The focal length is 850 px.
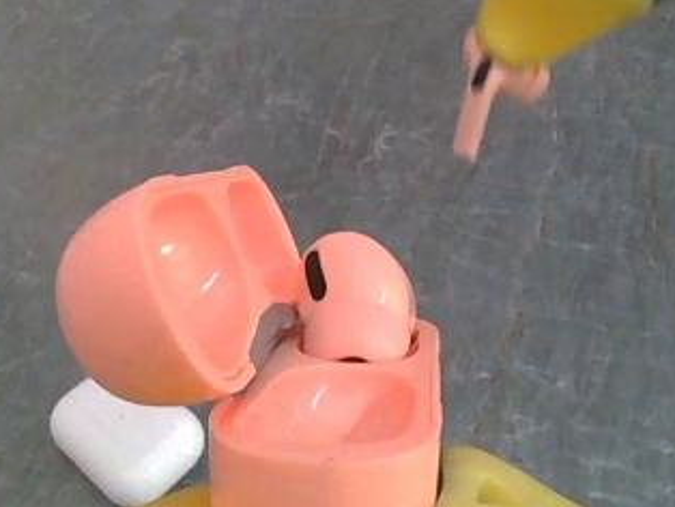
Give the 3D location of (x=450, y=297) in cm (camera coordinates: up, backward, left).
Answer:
(-2.0, -38.8, -5.1)

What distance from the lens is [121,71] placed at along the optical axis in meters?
0.510

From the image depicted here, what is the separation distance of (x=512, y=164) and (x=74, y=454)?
0.843 ft

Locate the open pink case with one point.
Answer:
(327, 437)

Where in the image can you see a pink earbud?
(474,121)

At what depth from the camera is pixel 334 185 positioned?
0.439 meters

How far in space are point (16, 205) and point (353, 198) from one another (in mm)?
177

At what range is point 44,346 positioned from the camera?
0.379 meters

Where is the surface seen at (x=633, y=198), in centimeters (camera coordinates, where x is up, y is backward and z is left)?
(2.8, -42.5, -14.7)

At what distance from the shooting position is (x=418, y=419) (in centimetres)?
7.9

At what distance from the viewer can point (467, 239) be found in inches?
16.20

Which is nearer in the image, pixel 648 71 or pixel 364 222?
pixel 364 222

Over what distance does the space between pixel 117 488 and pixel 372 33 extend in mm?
324

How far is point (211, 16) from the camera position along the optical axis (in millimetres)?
546

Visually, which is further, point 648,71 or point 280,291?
point 648,71

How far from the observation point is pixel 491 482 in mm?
85

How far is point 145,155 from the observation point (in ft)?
1.508

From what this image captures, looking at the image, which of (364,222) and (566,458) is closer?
(566,458)
